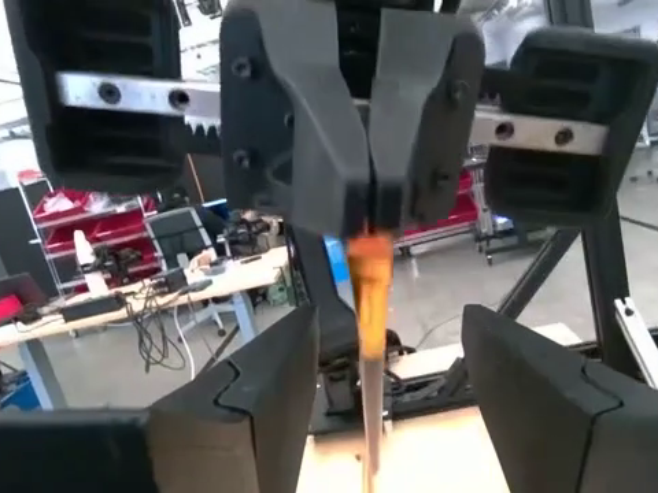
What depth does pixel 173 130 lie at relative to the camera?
0.488 ft

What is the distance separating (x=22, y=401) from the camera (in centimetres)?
286.5

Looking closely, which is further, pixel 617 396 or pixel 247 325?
pixel 247 325

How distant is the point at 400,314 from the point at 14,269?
3.978 metres

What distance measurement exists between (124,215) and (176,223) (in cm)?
130.3

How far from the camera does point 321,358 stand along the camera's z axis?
0.574 meters

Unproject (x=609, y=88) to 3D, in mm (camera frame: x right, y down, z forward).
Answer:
(93, -53, 142)

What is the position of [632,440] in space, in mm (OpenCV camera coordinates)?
(35, 22, 49)

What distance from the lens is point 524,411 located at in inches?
2.93

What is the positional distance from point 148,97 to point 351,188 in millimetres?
89

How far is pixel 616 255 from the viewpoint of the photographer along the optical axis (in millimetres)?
520

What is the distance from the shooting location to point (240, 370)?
0.073 metres

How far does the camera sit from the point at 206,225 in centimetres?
383.4

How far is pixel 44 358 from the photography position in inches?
101.58

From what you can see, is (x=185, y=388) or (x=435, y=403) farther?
(x=435, y=403)

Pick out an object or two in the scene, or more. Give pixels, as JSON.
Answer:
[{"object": "thin orange-handled paintbrush", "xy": [372, 322]}]

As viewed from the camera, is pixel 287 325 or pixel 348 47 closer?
pixel 287 325

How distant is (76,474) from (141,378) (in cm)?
354.0
